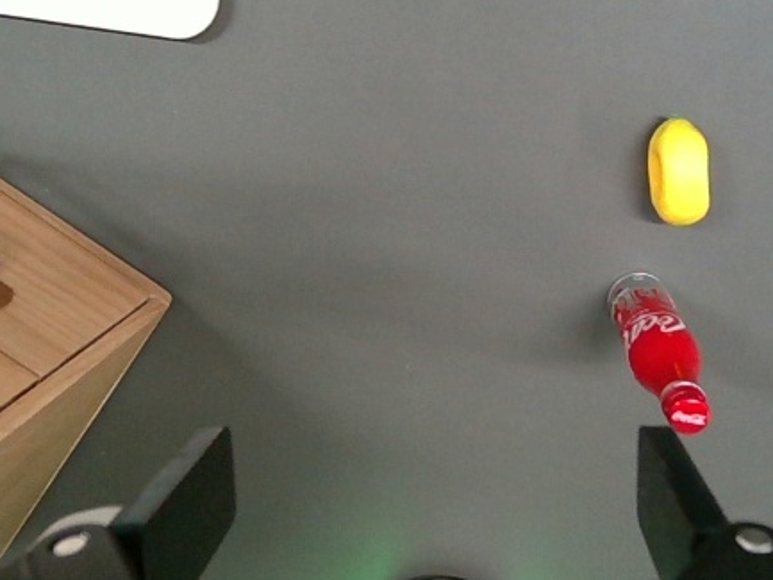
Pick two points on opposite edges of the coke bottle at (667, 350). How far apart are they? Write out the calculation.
Actual size: about 5.2 cm
Opposite edges: (630, 369), (694, 337)
Size in the image = sqrt((694 - 630)^2 + (369 - 337)^2) = 72 px
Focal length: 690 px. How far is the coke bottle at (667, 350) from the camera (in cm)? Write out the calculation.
Depth = focal length * actual size / size in the image = 690 * 5.2 / 72 = 49.8 cm
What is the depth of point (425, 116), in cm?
56.9
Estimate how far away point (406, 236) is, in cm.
59.6
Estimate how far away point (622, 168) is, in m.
0.576
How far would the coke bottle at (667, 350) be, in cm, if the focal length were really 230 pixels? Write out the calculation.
Depth = focal length * actual size / size in the image = 230 * 5.2 / 72 = 16.6 cm
